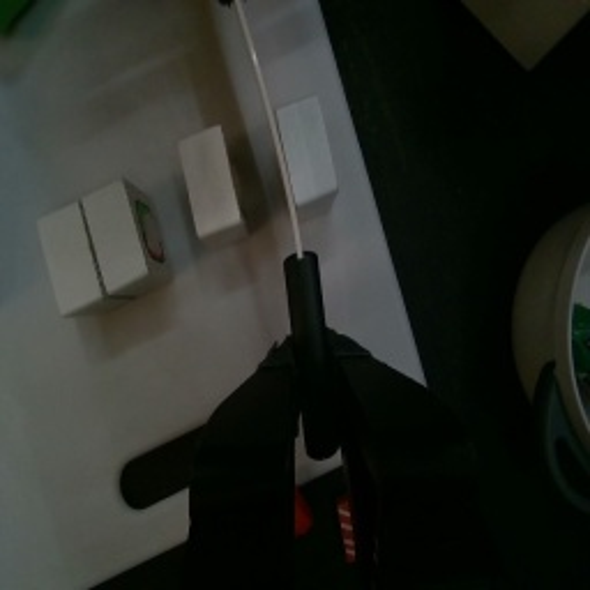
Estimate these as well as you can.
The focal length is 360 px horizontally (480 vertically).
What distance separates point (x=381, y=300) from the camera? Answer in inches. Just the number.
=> 7.8
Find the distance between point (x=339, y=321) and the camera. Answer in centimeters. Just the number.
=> 19.7
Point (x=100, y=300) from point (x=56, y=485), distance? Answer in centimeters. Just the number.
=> 8.5
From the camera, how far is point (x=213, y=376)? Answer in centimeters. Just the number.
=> 19.4
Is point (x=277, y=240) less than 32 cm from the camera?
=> yes
